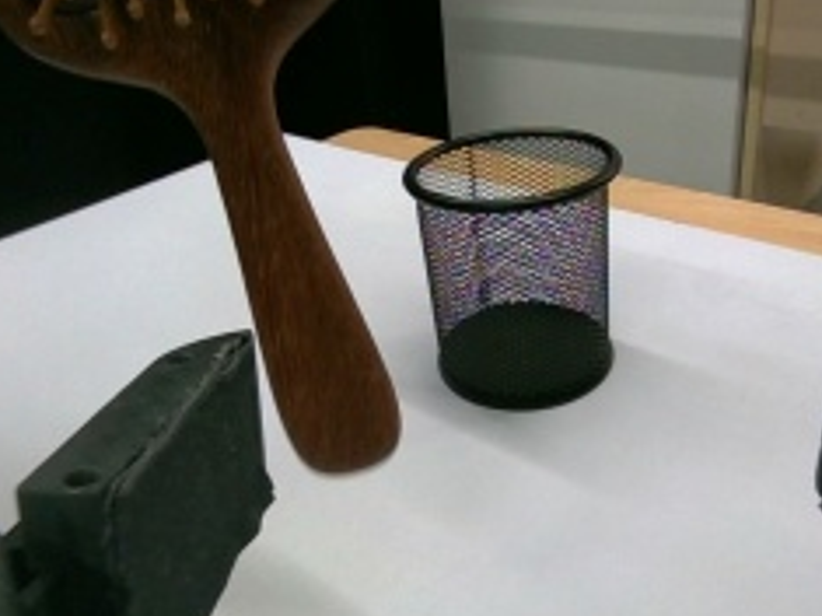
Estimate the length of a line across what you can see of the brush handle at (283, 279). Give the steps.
True size: about 2.3 cm
Edges: (247, 292), (336, 262)
Apparent size = sqrt((336 - 247)^2 + (292 - 262)^2) = 94 px
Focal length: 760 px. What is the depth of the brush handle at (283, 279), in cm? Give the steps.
Depth = focal length * true size / apparent size = 760 * 2.3 / 94 = 18.6 cm
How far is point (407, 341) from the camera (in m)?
0.389
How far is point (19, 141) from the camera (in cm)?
99.7
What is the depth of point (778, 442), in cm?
30.2
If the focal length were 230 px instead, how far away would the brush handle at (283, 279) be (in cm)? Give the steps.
Depth = focal length * true size / apparent size = 230 * 2.3 / 94 = 5.6 cm
